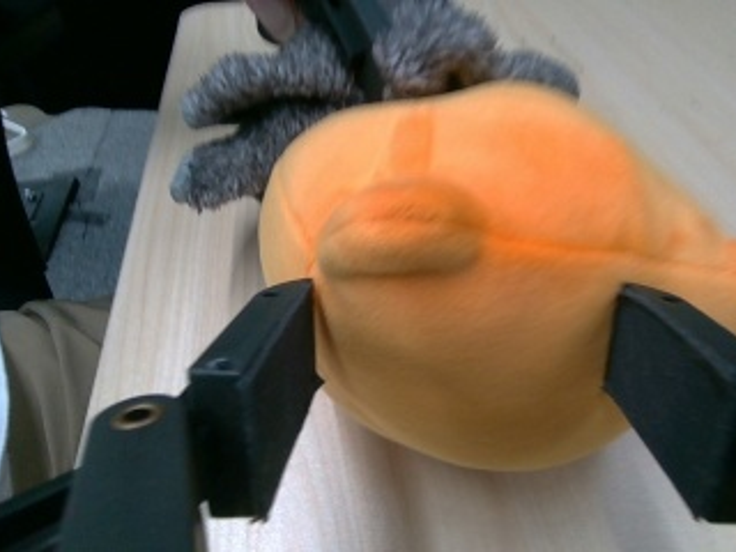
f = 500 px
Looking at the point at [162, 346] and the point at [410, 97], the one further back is the point at [162, 346].
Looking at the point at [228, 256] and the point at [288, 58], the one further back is the point at [228, 256].
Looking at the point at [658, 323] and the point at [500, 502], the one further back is the point at [500, 502].
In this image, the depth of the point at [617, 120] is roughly 29.9 centimetres.
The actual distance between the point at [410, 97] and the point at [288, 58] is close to 4.4 centimetres.
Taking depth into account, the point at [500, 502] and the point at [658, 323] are 10.7 centimetres apart.
